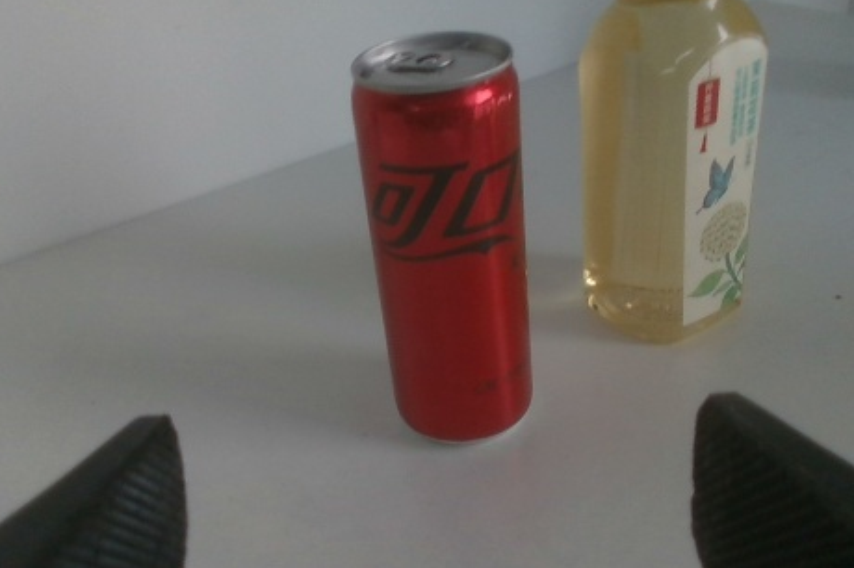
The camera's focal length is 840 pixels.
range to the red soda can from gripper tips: 16.6 centimetres.
